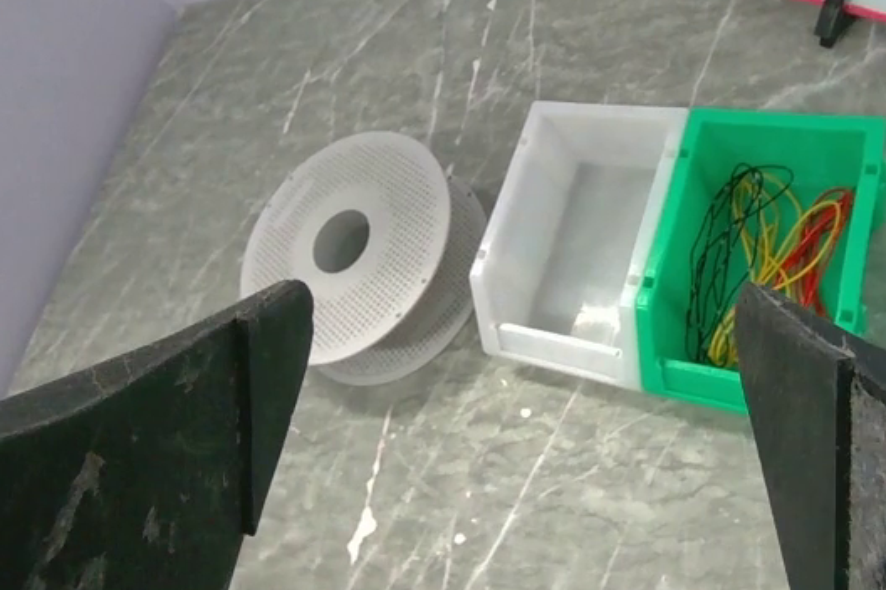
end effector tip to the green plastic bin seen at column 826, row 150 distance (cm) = 35
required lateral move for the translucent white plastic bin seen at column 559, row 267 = right
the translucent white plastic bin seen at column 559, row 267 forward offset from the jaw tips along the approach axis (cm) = 24
